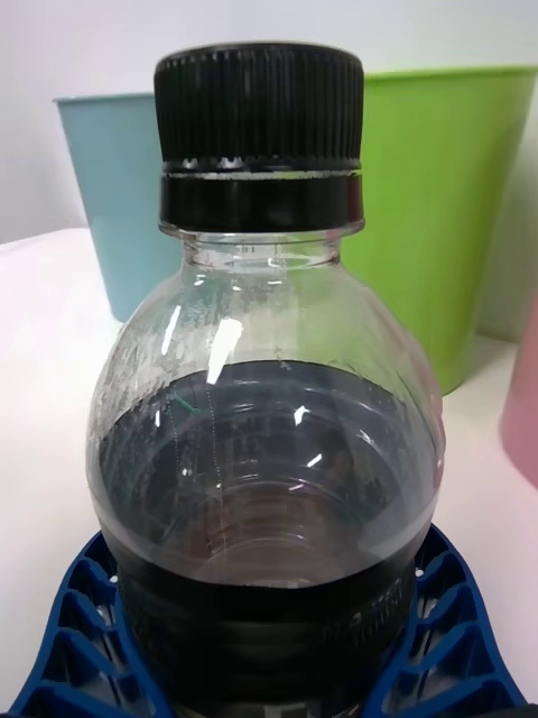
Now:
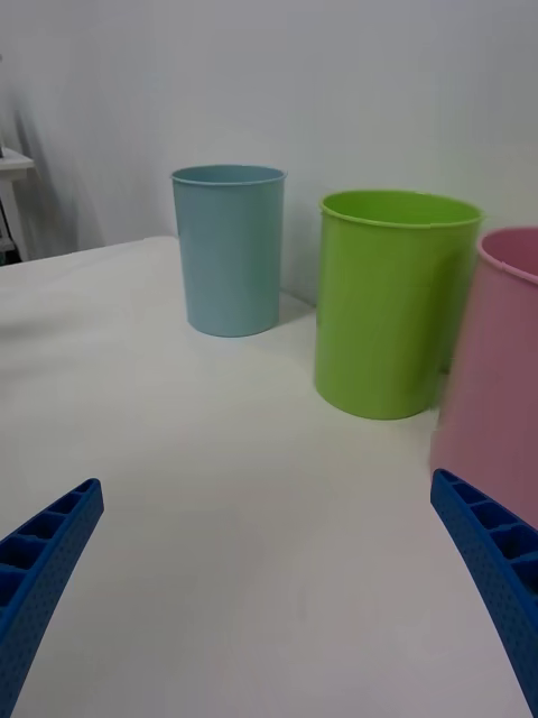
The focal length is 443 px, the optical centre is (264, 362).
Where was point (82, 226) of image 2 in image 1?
out of view
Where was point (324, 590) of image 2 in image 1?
out of view
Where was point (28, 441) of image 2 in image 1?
out of view
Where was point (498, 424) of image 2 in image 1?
out of view
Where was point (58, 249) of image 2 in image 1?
out of view
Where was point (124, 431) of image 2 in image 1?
[22, 487]
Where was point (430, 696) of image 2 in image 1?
out of view
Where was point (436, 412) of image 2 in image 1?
[478, 382]
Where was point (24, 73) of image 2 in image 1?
out of view
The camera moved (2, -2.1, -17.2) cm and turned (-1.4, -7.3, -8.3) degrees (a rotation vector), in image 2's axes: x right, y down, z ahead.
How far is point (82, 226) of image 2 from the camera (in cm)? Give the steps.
Same point in image 1: out of view, so can't triangulate
Estimated depth ≈ 163.9 cm
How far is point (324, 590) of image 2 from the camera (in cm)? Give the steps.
Same point in image 1: out of view, so can't triangulate
Estimated depth ≈ 33.1 cm
